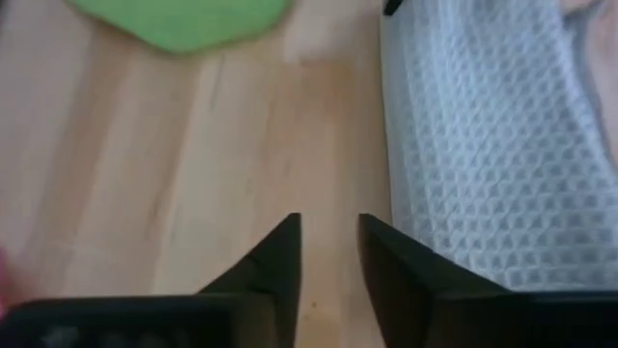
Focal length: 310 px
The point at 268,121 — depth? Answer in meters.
about 0.174m
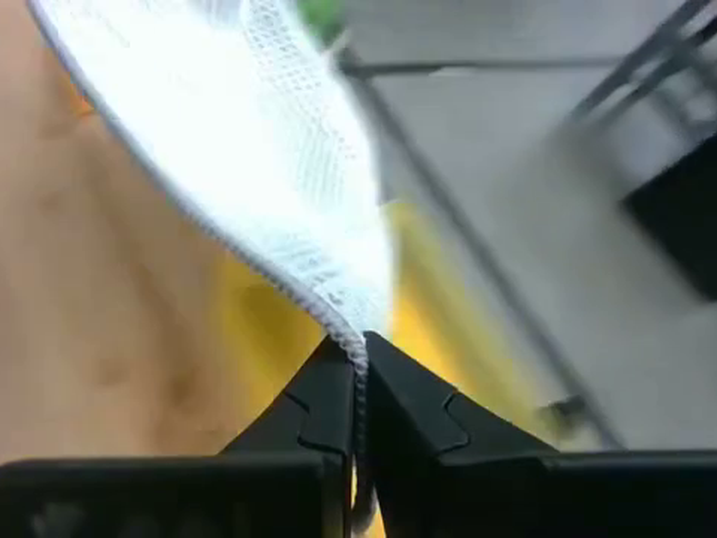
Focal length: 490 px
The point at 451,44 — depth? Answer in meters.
about 2.857m
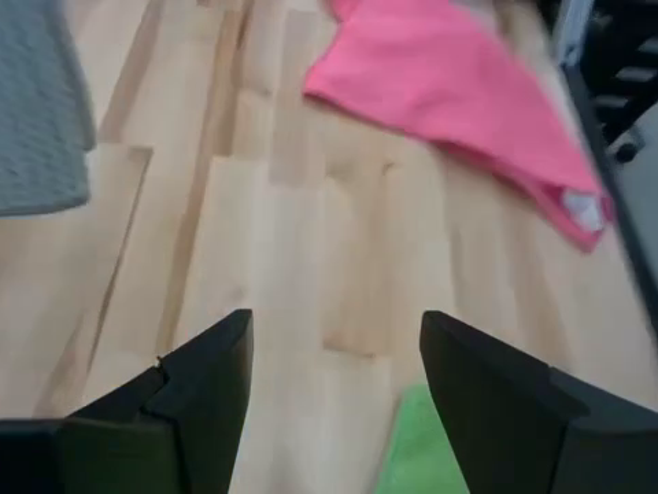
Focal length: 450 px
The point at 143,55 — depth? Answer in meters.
about 0.367m
